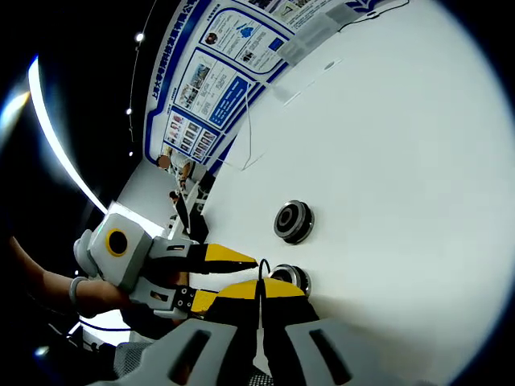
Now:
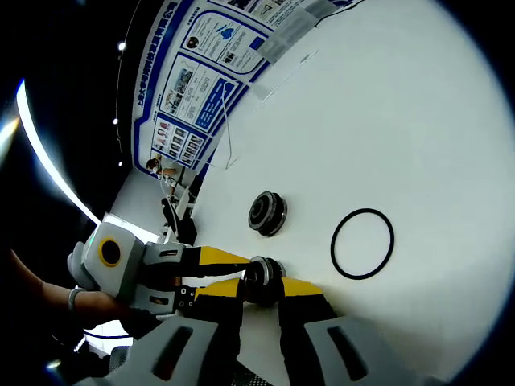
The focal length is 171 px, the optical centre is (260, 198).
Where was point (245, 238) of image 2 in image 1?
[266, 243]
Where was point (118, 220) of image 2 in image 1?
[124, 209]
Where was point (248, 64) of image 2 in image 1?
[266, 64]
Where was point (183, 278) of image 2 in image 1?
[190, 275]
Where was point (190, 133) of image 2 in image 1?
[203, 129]
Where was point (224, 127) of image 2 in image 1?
[238, 126]
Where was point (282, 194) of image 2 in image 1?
[309, 203]
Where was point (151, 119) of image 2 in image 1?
[165, 112]
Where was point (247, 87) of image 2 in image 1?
[263, 87]
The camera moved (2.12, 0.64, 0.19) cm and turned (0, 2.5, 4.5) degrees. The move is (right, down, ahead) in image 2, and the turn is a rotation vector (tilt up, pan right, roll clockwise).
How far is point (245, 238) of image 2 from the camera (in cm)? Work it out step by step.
Match in image 1: (266, 243)
Lens distortion: small
With the camera's turn undone = (266, 243) rotated by (0, -2.5, -4.5) degrees = (262, 243)
Parallax in x = 262 − 245 = 17 px
Pixels from centre = 262 − 260 = 2 px
Depth = (focal length × move right − pixels from centre × move ahead) ÷ parallax = (171 × 2.12 − 2 × 0.19) ÷ 17 = (362.52 − 0.38) ÷ 17 = 362.14 ÷ 17 = 21.3 cm
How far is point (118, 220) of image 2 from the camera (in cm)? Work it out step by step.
Match in image 1: (124, 209)
Lens distortion: too large to triangulate
Estimated depth ≈ 329.9 cm
